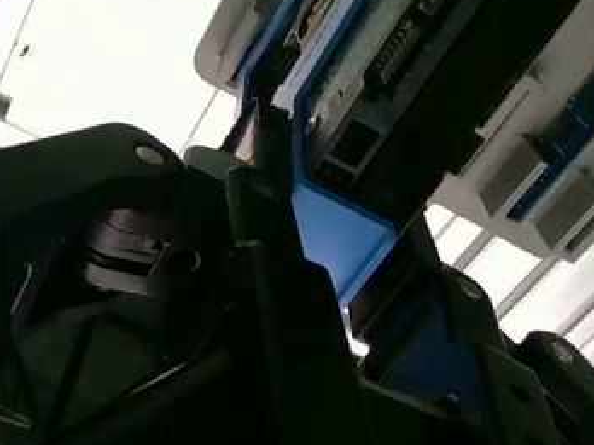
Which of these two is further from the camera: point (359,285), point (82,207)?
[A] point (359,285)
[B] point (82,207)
A

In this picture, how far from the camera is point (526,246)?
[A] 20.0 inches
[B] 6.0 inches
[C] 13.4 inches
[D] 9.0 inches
C

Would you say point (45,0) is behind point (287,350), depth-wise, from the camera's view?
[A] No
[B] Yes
B

